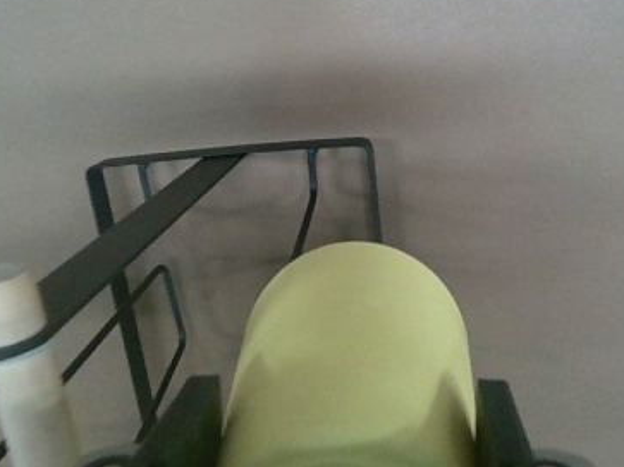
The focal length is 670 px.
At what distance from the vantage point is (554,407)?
0.326 meters

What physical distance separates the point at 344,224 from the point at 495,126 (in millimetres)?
82

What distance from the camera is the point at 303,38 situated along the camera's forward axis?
284 millimetres

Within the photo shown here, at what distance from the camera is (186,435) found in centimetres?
13.7

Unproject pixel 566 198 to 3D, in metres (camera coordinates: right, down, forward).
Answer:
(0.115, -0.016, 0.288)

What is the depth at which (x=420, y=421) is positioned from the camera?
0.453ft

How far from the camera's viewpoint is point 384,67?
0.927ft

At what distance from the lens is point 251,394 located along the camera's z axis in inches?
6.11

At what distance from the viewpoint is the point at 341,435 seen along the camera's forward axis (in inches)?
5.24

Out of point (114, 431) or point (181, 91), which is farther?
point (114, 431)

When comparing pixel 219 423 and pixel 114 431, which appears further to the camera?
pixel 114 431

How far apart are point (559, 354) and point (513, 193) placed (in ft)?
0.281

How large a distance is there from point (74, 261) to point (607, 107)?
0.712 ft

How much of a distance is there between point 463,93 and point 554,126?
0.043 m

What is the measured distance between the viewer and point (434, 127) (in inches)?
11.34

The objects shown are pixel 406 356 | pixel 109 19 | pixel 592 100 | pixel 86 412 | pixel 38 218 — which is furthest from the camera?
pixel 86 412

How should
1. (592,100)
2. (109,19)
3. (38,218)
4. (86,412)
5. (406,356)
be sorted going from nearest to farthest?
(406,356) → (592,100) → (109,19) → (38,218) → (86,412)

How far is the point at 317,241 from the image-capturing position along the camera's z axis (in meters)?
0.315

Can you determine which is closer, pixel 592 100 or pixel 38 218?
pixel 592 100

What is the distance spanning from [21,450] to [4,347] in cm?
2.5

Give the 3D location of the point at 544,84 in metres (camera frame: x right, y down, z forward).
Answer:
(0.100, -0.064, 0.273)

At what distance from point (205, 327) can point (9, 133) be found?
12.9cm

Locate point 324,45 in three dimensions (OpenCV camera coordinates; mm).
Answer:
(5, -82, 284)
